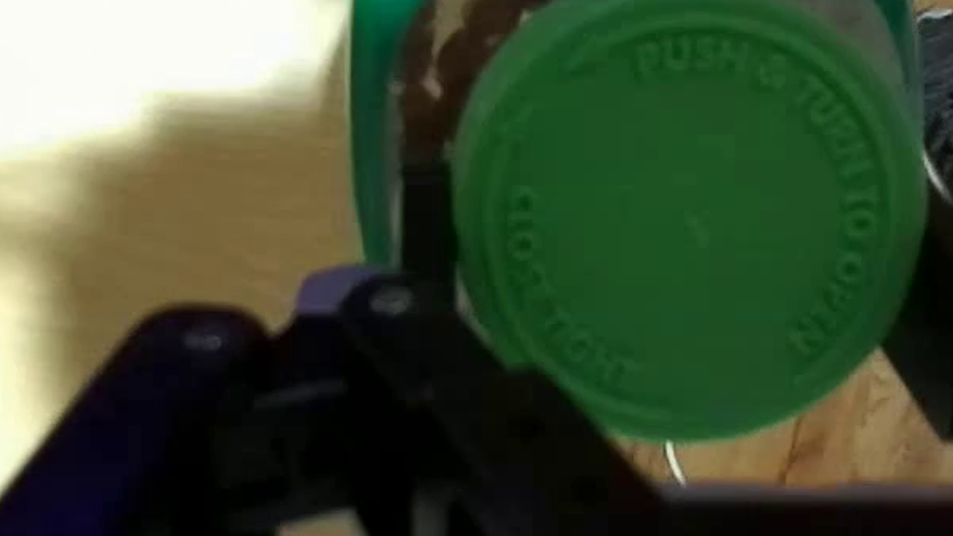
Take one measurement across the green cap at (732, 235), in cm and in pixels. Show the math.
Actual span: about 5.9 cm
Opposite edges: (486, 70), (882, 336)
Span in pixels = sqrt((882 - 486)^2 + (336 - 70)^2) = 477 px
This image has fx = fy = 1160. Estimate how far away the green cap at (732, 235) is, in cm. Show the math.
Distance from the camera = focal length * actual span / span in pixels = 1160 * 5.9 / 477 = 14.3 cm
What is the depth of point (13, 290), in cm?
50.3
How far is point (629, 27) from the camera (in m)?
0.14
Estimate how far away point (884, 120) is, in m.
0.14
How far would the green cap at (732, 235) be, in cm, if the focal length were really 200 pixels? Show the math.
Distance from the camera = focal length * actual span / span in pixels = 200 * 5.9 / 477 = 2.5 cm
